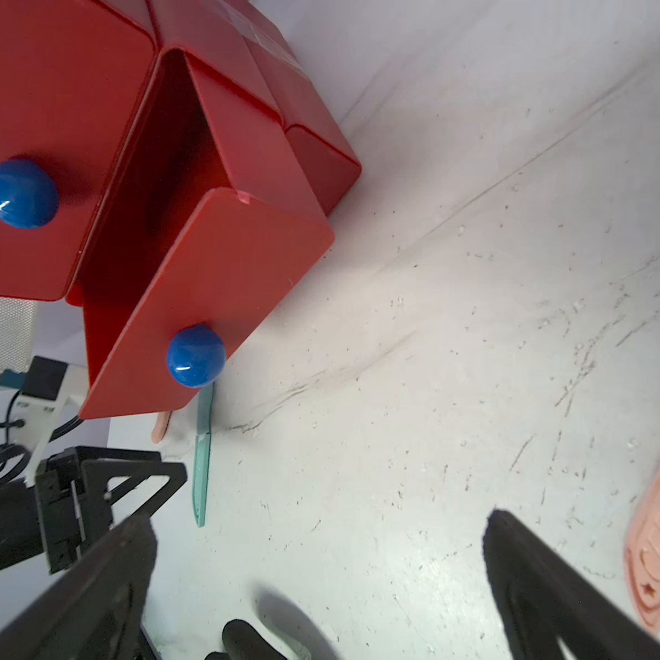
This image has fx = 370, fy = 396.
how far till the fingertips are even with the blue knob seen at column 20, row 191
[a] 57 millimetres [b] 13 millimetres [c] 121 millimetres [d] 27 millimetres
c

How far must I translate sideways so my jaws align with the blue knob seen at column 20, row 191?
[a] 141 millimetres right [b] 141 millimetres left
b

